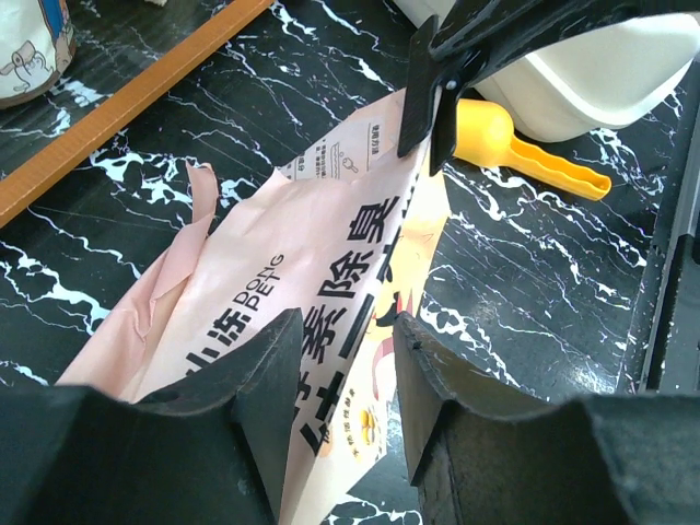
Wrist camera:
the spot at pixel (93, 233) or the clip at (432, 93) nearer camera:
clip at (432, 93)
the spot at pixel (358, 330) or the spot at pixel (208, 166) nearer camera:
spot at pixel (358, 330)
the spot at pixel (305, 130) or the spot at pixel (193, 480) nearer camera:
spot at pixel (193, 480)
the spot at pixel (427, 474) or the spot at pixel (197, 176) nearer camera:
spot at pixel (427, 474)
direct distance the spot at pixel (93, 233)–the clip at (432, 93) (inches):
9.9
